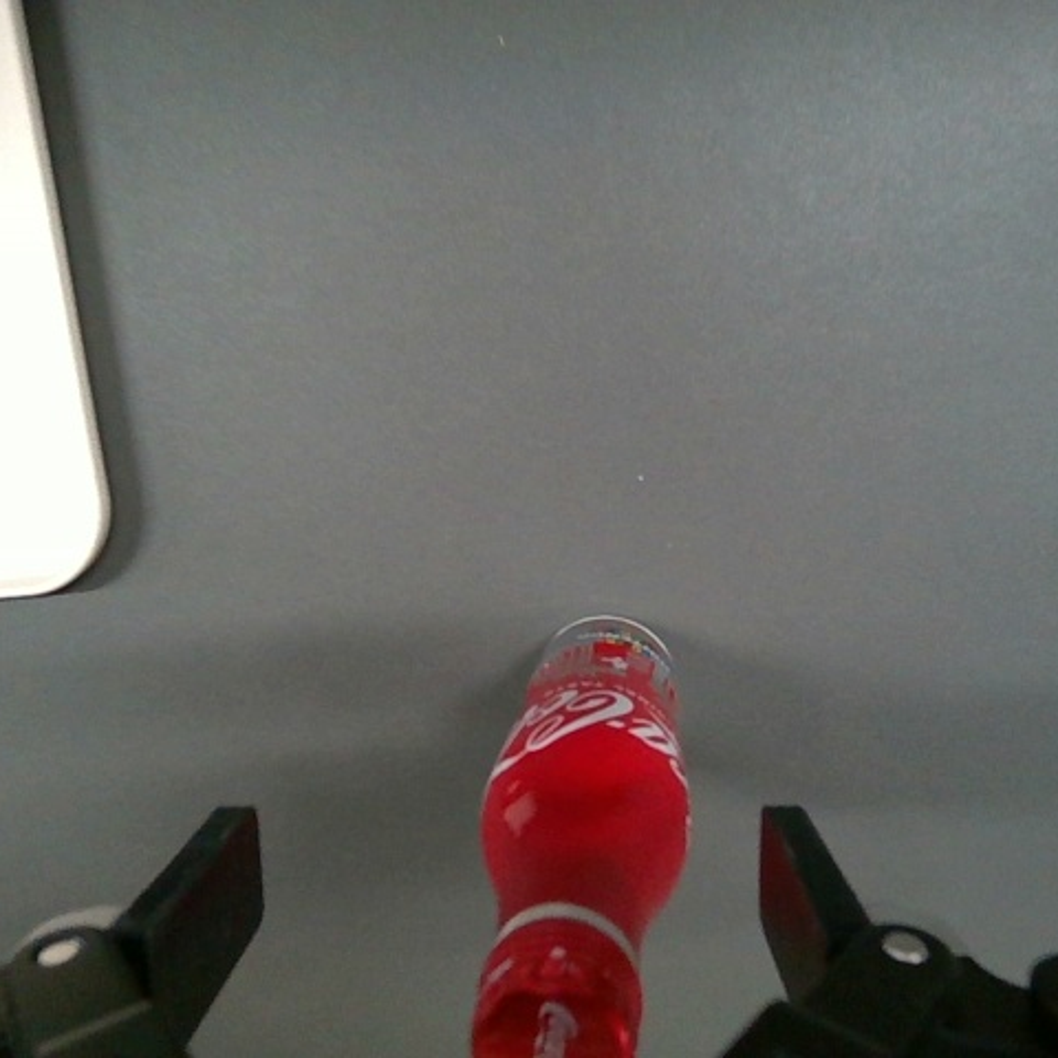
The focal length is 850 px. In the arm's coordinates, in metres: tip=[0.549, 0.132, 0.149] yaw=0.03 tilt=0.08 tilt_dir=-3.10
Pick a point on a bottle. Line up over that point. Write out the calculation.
Bottle: at (589, 825)
Where the gripper would land: (527, 734)
Offset right in the picture ≈ 0.016 m
Offset up in the picture ≈ -0.009 m
Picture right, in the arm's axes = (cos(yaw), sin(yaw)) = (cos(0.03), sin(0.03)) = (1.000, 0.030)
Picture up, in the arm's axes = (-sin(yaw), cos(yaw)) = (-0.030, 1.000)
Move = offset right * picture right + offset up * picture up = 0.016 * (1.000, 0.030) + (-0.009) * (-0.030, 1.000) = (0.016, -0.009) m
Goal = tip + move = (0.549, 0.132) + (0.016, -0.009) = (0.565, 0.123) m
Distance to move = sqrt(0.016^2 + (-0.009)^2) = 0.018 m
Lined up before the move (within 0.02 m)? 0.018 < 0.02, so yes
